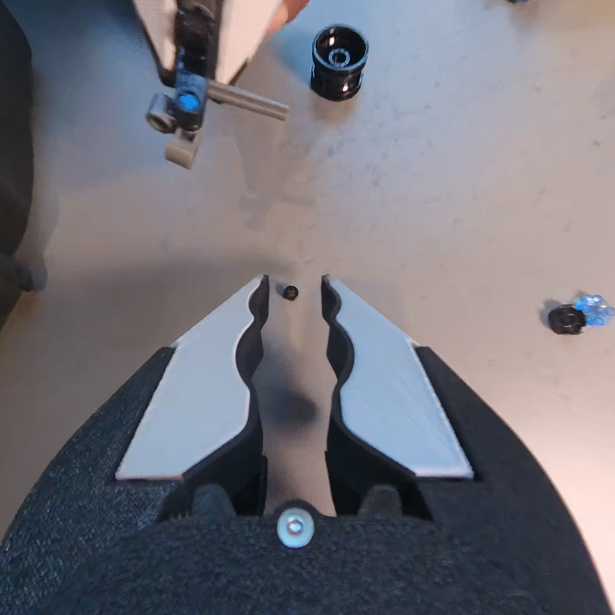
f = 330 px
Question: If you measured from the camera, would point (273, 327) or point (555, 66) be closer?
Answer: point (273, 327)

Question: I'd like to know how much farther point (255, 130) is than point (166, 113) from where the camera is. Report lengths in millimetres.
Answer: 99

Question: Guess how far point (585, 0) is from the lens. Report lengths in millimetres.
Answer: 221

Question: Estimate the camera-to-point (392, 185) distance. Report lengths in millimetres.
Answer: 186

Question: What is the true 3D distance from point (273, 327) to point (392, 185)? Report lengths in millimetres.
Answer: 103

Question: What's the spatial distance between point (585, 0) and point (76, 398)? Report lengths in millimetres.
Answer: 380

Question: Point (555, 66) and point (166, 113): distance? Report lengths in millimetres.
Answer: 241

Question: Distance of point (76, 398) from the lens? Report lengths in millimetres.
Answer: 154

